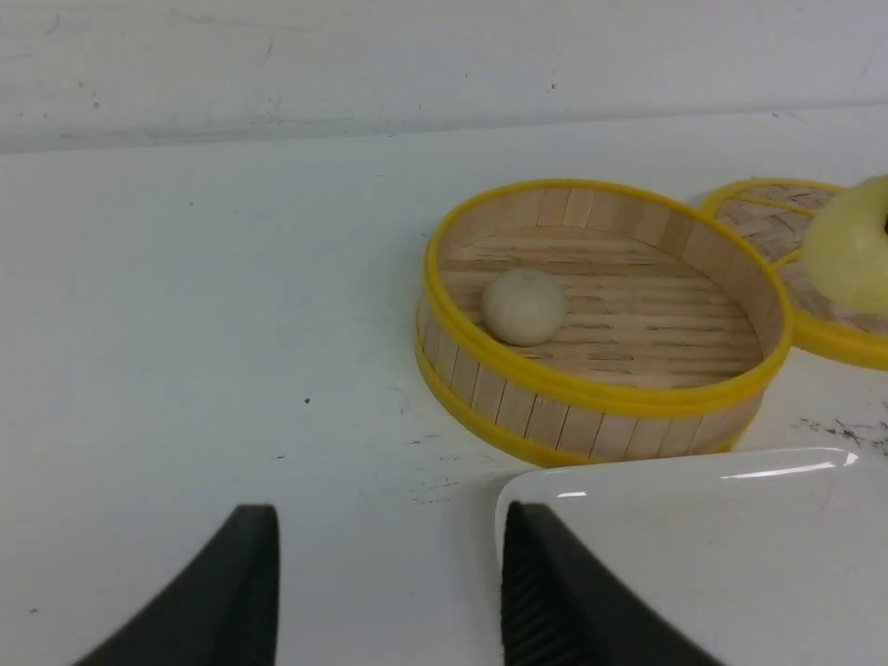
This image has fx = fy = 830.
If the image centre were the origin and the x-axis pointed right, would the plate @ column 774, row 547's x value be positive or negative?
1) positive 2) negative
1
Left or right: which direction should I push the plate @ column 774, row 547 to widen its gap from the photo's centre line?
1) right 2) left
1
